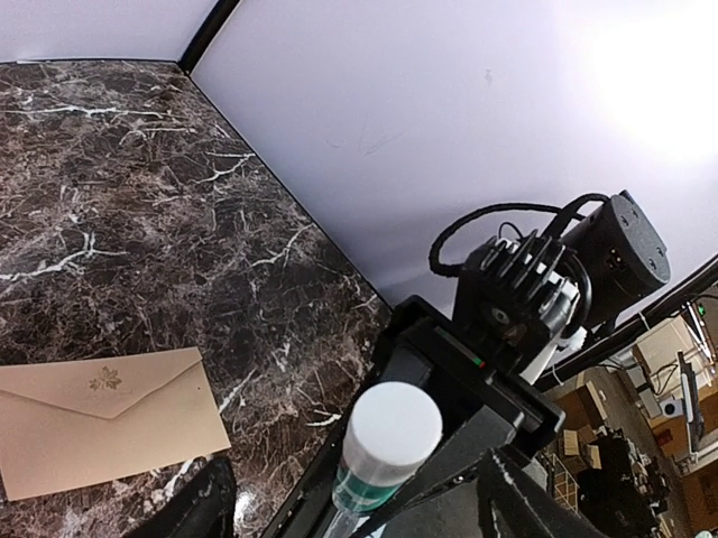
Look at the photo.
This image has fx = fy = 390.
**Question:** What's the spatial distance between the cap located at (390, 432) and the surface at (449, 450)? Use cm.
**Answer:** 6.4cm

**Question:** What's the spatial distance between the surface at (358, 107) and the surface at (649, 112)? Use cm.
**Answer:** 51.2cm

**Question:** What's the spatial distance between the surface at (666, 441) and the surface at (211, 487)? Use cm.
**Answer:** 562.4cm

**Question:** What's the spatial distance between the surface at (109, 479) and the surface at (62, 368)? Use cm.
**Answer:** 10.3cm

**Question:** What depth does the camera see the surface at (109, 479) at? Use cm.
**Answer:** 23.9cm

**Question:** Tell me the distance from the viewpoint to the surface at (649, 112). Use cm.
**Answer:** 45.6cm

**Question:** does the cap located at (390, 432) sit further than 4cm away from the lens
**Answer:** yes

